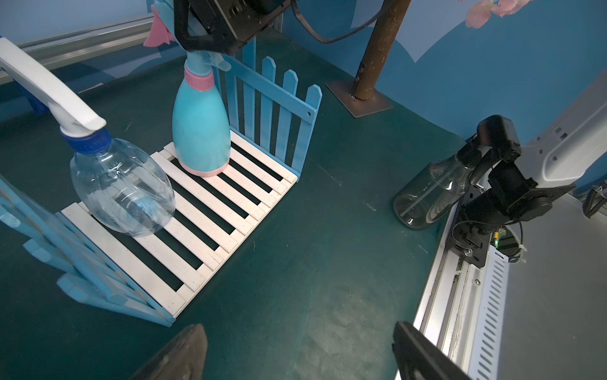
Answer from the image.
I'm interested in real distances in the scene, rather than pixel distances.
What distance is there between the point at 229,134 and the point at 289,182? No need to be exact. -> 5 in
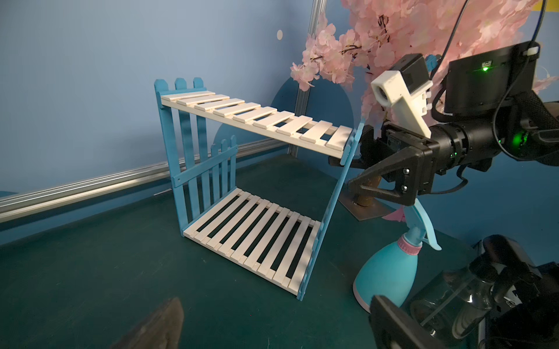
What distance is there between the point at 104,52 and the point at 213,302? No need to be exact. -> 19 in
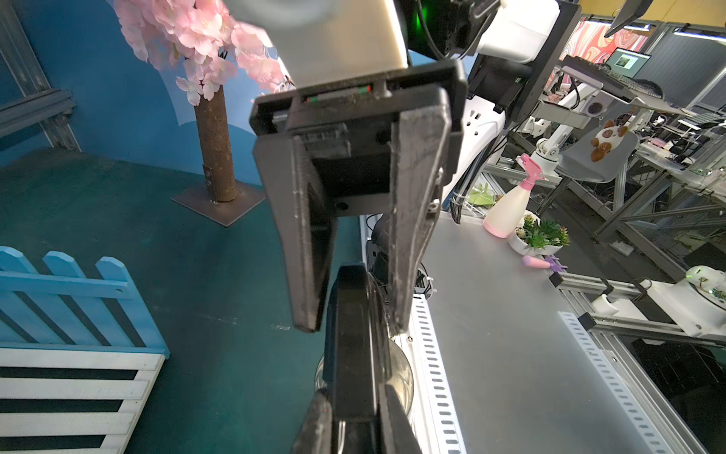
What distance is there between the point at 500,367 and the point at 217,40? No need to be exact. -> 24 in
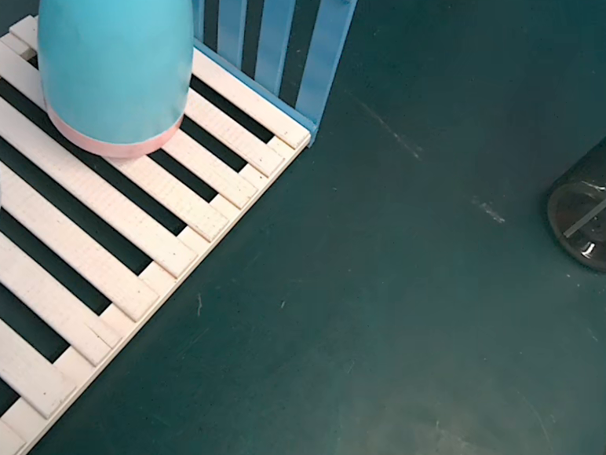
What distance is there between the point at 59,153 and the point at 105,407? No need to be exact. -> 6 in
